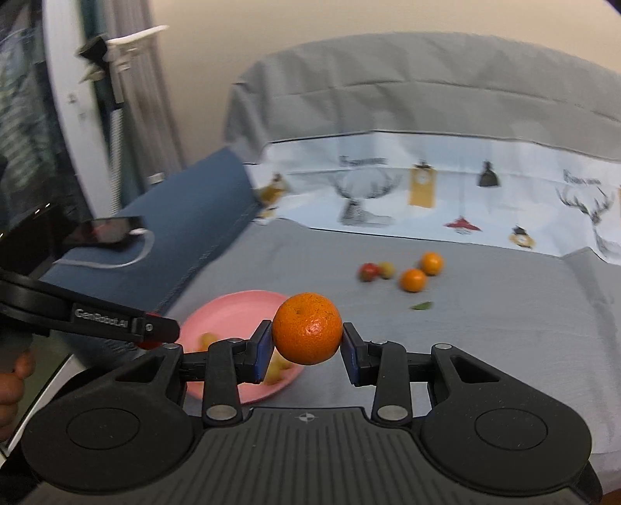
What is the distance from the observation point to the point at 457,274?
447 mm

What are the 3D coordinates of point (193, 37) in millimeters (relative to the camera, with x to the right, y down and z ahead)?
(-425, -822, 769)

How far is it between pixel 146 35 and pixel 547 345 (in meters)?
1.089

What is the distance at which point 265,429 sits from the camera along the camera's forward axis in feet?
0.171

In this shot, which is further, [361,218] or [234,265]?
[361,218]

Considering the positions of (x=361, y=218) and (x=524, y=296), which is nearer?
(x=524, y=296)

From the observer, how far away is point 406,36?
525 mm

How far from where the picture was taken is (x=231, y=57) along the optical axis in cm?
79.3

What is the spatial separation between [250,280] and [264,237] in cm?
12.8

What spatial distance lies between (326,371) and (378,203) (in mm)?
439

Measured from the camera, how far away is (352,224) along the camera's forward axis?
0.626 m

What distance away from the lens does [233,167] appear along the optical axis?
0.662 meters

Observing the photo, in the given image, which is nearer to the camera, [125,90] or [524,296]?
[524,296]

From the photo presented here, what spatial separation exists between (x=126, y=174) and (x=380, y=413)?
1.026 meters

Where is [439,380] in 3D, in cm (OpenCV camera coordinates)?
(3.9, 3.5, 7.5)

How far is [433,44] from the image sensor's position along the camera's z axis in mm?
509

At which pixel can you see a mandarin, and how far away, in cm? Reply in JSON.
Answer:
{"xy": [307, 328], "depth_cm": 12.3}

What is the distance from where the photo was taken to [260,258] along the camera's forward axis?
0.558 m
